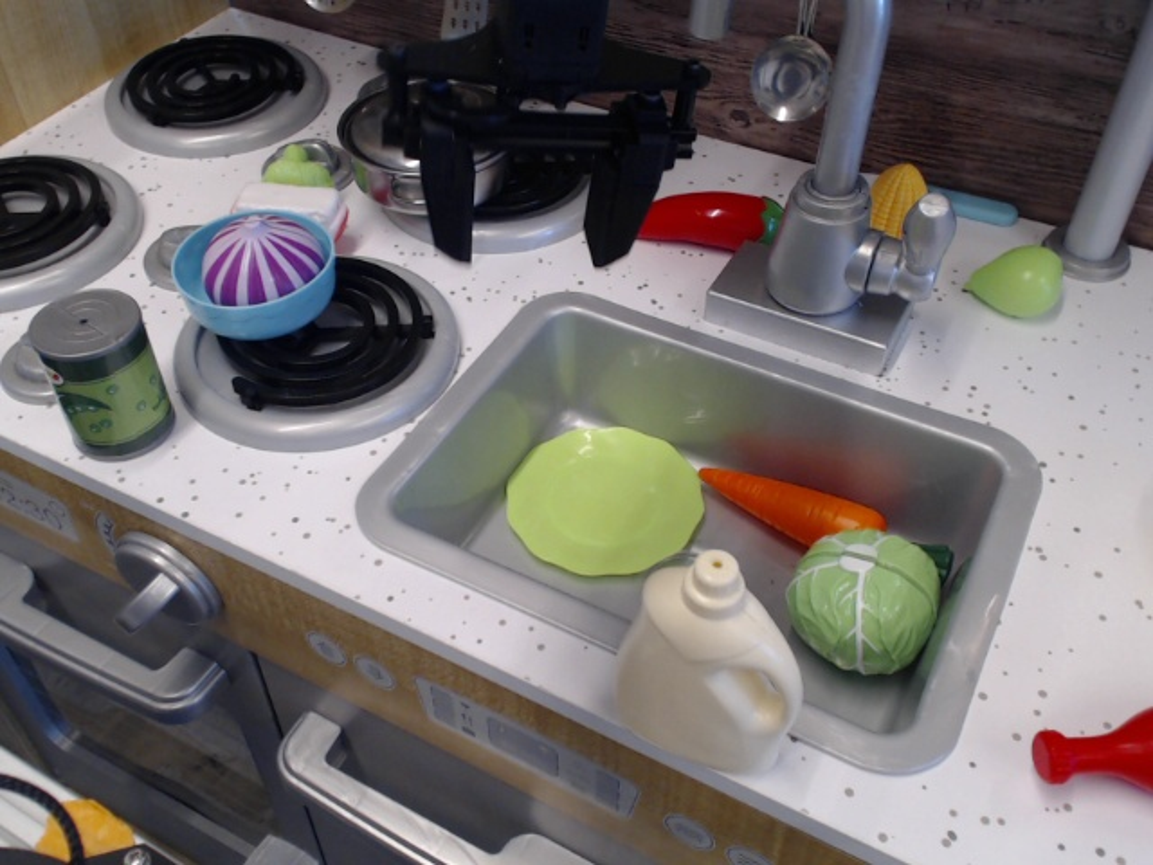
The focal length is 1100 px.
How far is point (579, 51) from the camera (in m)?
0.322
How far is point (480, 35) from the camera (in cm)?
34.5
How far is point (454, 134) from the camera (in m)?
0.333
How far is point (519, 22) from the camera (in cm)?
31.3
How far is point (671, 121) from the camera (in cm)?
35.7
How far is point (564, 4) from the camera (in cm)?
31.1
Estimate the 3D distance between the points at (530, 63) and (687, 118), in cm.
5.9
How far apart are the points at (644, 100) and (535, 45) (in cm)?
4.7
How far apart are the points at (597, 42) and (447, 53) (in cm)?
4.7
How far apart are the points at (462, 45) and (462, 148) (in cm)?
3.3
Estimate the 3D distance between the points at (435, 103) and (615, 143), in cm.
5.9
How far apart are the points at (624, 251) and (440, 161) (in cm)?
7.3
